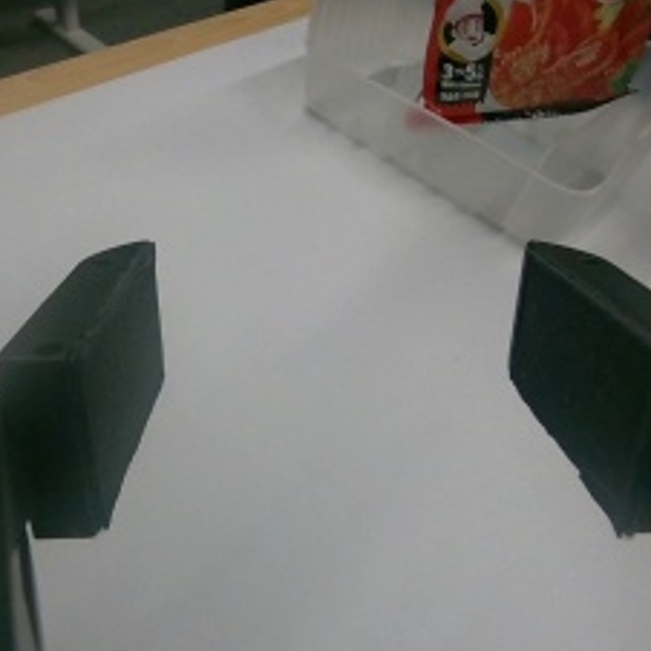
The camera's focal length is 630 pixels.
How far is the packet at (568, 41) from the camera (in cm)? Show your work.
True size ≈ 13.0 cm
Edges: (430, 41), (646, 41)
Size in the image = 646 − 430 = 216 px
Depth = focal length × true size / size in the image = 630 × 13.0 / 216 = 37.9 cm
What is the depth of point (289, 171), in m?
0.417
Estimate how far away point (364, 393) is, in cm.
30.2
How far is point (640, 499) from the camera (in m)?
0.079
